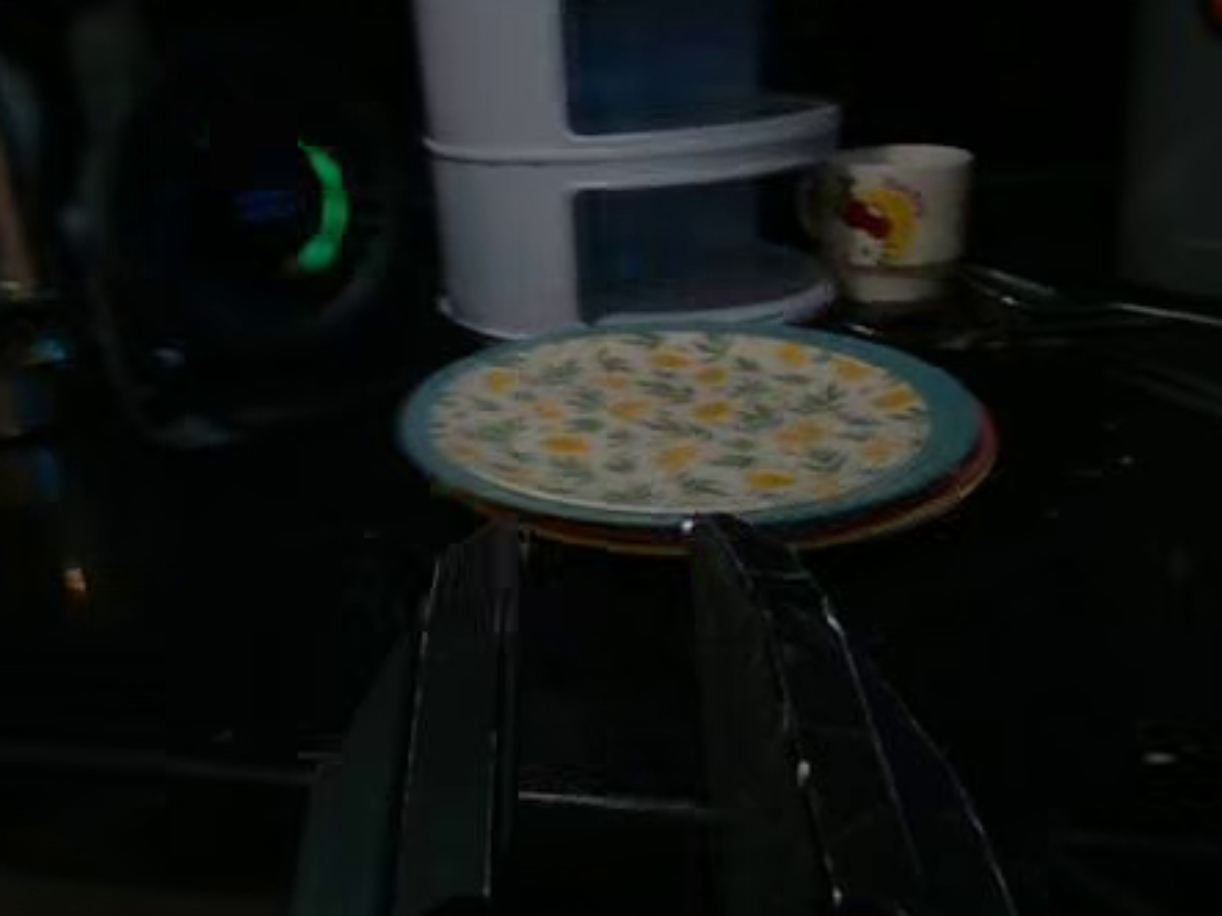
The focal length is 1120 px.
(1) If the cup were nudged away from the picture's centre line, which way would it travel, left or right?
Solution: Right.
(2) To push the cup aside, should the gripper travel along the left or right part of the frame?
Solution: Right.
